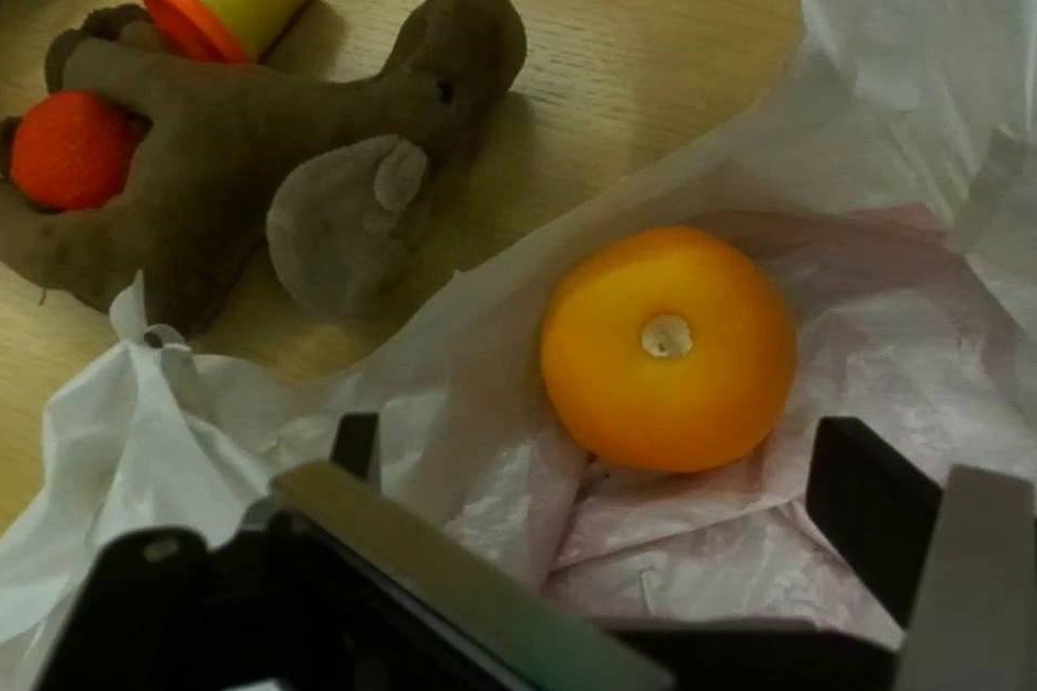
the orange-yellow round toy located at (669, 359) span across	7.4 cm
width across the orange ball located at (74, 140)	3.9 cm
